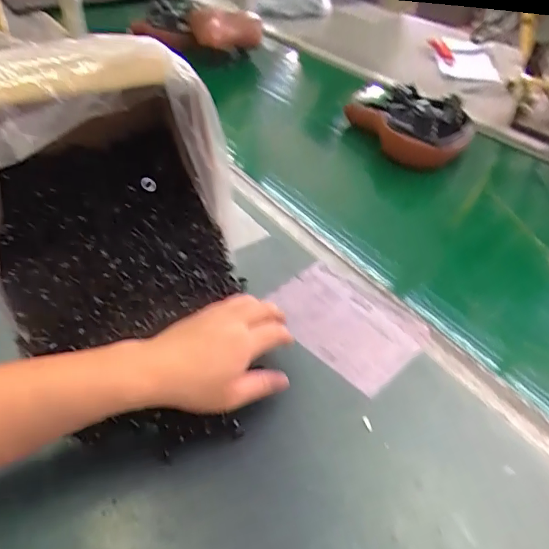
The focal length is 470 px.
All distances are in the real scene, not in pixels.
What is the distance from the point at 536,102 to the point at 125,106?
2.766 ft

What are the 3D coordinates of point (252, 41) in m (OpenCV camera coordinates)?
(-0.060, -0.627, 1.255)

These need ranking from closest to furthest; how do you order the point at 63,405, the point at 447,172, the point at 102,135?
the point at 63,405 < the point at 102,135 < the point at 447,172

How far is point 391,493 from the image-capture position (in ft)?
1.358

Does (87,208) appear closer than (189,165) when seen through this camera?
No

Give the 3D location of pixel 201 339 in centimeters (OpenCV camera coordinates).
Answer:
(-6.3, 5.6, 40.3)

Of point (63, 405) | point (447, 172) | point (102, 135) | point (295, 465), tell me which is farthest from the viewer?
point (447, 172)

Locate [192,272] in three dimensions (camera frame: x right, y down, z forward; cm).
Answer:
(-9.9, -0.2, 56.4)

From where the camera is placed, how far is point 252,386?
43.1 cm

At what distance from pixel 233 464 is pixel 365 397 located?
152 millimetres

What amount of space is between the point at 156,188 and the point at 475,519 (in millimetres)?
482

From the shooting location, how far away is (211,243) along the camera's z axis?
57.8 cm

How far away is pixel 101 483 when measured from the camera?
423 millimetres

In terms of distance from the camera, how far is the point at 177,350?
39.7 centimetres

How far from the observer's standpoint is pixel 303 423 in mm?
461

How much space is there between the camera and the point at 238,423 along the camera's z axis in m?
0.449

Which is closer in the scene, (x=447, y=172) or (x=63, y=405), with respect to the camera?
(x=63, y=405)

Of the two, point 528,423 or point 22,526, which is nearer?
point 22,526

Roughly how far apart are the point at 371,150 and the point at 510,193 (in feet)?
1.344

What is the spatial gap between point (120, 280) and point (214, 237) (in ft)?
0.405

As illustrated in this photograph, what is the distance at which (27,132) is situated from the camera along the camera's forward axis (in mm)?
416

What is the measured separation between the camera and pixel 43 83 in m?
0.382

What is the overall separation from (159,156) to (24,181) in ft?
0.537
